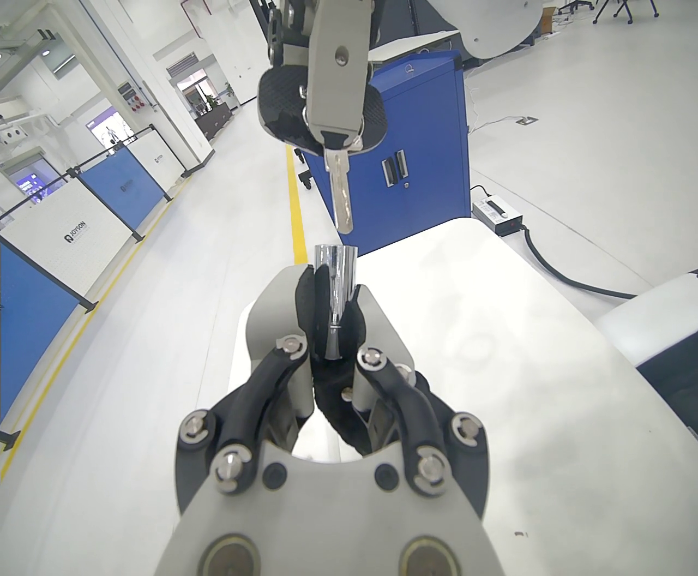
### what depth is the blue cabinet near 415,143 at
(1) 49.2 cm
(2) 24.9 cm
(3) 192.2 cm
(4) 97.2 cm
(4) 97.2 cm

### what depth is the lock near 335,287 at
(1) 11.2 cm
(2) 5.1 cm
(1) 11.2 cm

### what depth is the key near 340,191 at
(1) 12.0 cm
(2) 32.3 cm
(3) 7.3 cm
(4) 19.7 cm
(1) 12.0 cm

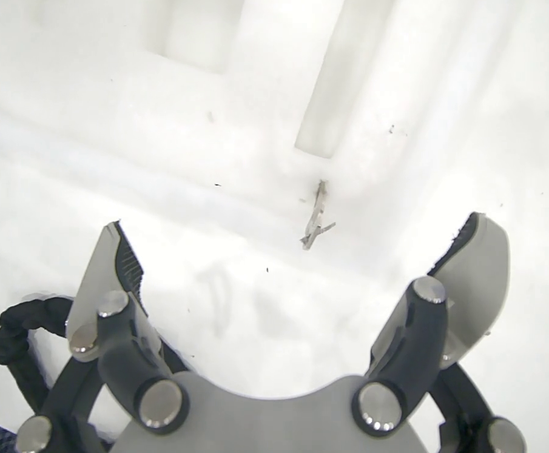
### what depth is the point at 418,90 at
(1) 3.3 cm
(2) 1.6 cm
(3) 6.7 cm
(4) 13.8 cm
(4) 13.8 cm

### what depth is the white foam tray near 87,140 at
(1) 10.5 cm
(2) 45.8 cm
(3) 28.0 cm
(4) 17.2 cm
(4) 17.2 cm

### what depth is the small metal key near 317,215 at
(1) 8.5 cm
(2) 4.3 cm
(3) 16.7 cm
(3) 16.7 cm

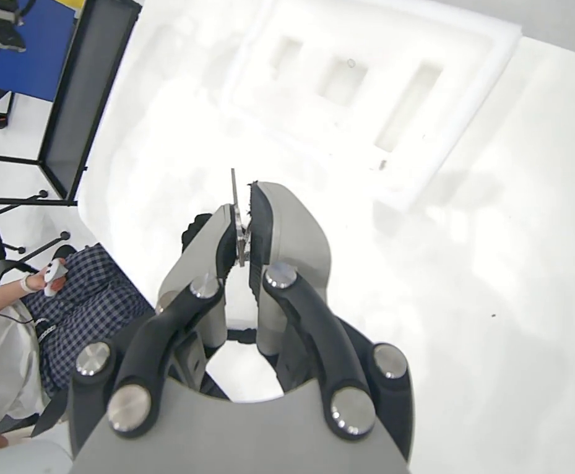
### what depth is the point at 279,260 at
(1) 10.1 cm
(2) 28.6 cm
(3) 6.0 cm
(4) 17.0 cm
(1) 10.1 cm

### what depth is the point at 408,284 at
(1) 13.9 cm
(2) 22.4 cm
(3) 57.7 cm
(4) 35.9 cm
(4) 35.9 cm

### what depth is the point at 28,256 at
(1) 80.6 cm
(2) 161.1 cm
(2) 161.1 cm

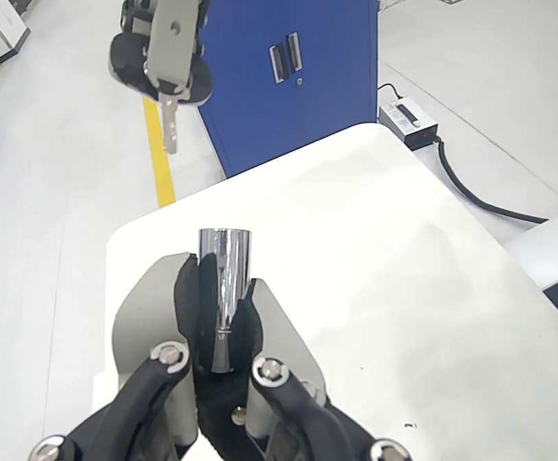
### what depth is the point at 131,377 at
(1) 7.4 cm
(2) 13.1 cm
(1) 7.4 cm

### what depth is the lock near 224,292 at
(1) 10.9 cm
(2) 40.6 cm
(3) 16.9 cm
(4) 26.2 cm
(1) 10.9 cm

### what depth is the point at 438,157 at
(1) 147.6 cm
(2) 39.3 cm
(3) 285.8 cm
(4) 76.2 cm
(1) 147.6 cm

